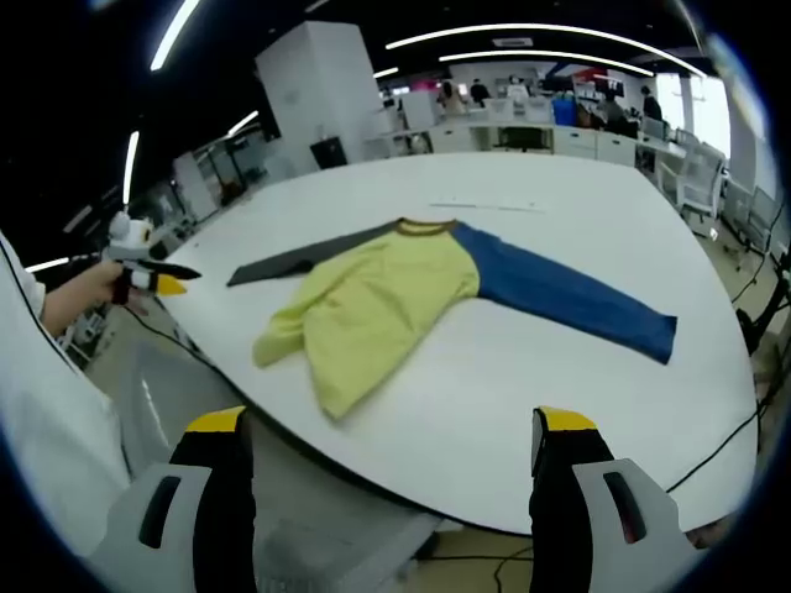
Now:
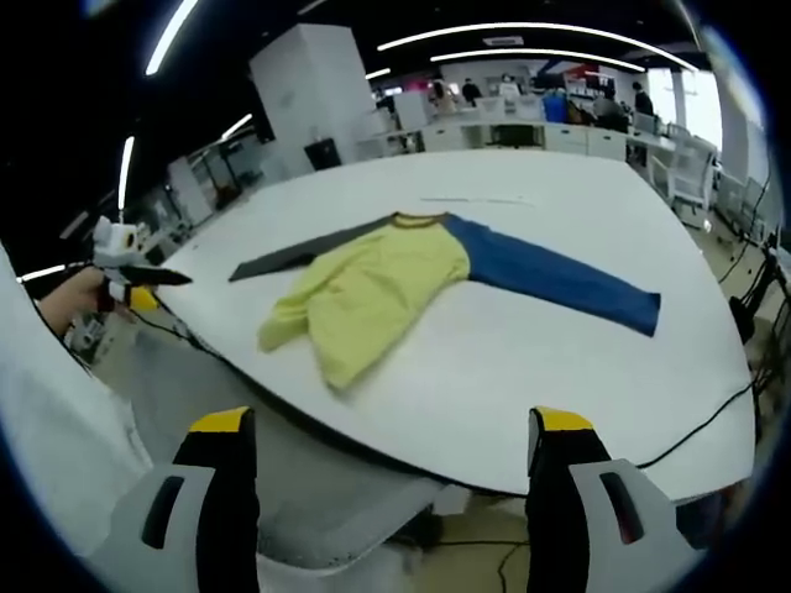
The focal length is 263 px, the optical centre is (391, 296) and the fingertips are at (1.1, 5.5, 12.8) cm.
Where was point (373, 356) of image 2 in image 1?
[372, 383]
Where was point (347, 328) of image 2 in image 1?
[345, 348]
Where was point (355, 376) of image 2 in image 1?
[352, 405]
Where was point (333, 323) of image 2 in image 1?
[330, 341]
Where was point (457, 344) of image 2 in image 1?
[464, 370]
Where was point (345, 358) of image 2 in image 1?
[342, 384]
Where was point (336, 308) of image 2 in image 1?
[334, 324]
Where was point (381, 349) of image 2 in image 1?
[380, 375]
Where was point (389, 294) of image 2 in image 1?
[392, 311]
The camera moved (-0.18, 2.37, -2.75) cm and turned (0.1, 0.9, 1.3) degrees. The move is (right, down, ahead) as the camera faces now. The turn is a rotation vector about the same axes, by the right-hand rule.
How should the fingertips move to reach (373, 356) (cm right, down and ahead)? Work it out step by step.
In image 1: (372, 383)
Lens distortion: too large to triangulate
Depth ≈ 30.1 cm
Right of the camera = (x − centre x) × depth ÷ focal length = (373 − 391) × 30.1 ÷ 263 = -2.1 cm
Down from the camera = (y − centre y) × depth ÷ focal length = (356 − 296) × 30.1 ÷ 263 = 6.9 cm
From the fingertips = (right, down, depth) − fingertips = (-2.1, 6.9, 30.1) − (1.1, 5.5, 12.8) = (-3.2, 1.4, 17.3) cm
Between the fingers? no
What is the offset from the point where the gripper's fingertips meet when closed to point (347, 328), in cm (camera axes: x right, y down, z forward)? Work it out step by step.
In image 1: (345, 348)
Lens distortion: small
Without the rotation = (345, 348) rotated by (-0.1, -0.9, -1.3) degrees = (342, 350)
Parallax in y = 350 − 328 = 22 px
Pixels from centre = 350 − 296 = 54 px
Depth = (focal length × move down − pixels from centre × move ahead) ÷ parallax = (263 × 2.37 − 54 × (-2.75)) ÷ 22 = (623.31 − (-148.5)) ÷ 22 = 771.81 ÷ 22 = 35.1 cm
Right of the camera = (x − centre x) × depth ÷ focal length = (347 − 391) × 35.1 ÷ 263 = -5.9 cm
Down from the camera = (y − centre y) × depth ÷ focal length = (328 − 296) × 35.1 ÷ 263 = 4.3 cm
From the fingertips = (right, down, depth) − fingertips = (-5.9, 4.3, 35.1) − (1.1, 5.5, 12.8) = (-7.0, -1.2, 22.3) cm
Between the fingers? no
